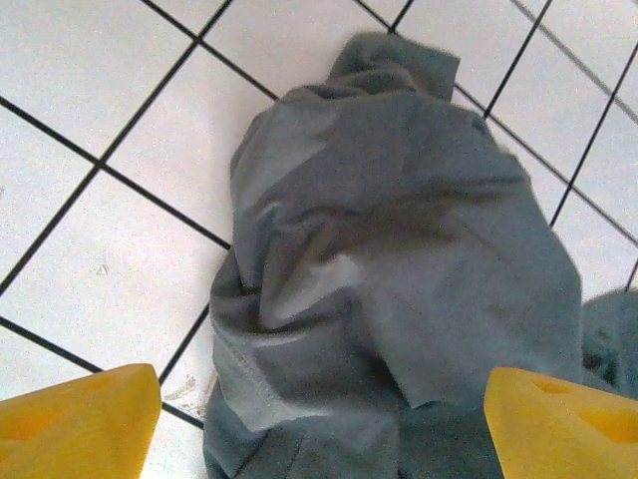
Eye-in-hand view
Find a grey t-shirt. Give the pixel, then the depth in mm. (399, 249), 213 mm
